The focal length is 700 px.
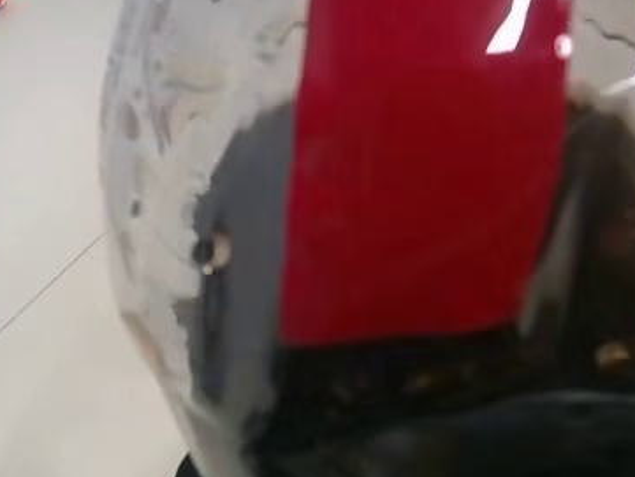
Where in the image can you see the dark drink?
[516,425]

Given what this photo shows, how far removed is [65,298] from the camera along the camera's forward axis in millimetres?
281

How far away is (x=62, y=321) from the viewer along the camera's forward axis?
0.888 ft

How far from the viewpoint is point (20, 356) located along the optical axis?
0.258 meters

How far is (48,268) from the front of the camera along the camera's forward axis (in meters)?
0.299

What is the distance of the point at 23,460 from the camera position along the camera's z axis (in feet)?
0.720
